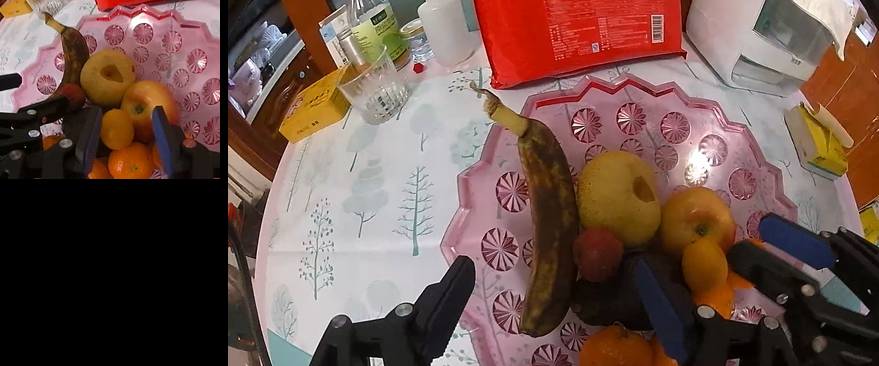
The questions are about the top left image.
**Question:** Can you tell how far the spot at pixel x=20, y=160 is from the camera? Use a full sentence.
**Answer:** The spot at pixel x=20, y=160 sits 7.1cm from the camera.

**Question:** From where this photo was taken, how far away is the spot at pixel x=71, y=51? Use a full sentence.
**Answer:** From the viewpoint of this photo, the spot at pixel x=71, y=51 is 21.7cm away.

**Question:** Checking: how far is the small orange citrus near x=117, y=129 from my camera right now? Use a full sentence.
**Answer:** The distance from the camera to the small orange citrus near x=117, y=129 is 14.6cm.

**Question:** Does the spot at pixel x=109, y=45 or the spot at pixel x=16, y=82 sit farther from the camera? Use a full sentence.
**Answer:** Comparing the spot at pixel x=109, y=45 with the spot at pixel x=16, y=82, the object at greater depth is the spot at pixel x=109, y=45.

